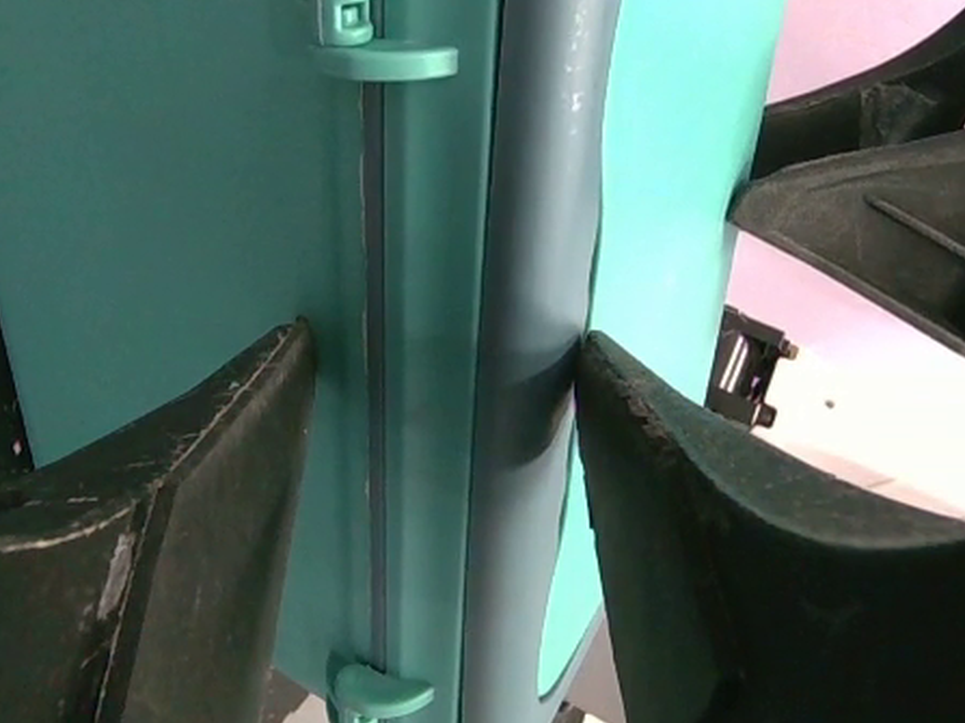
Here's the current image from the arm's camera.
left or right of the gripper, the latch @ [365, 696]?
left
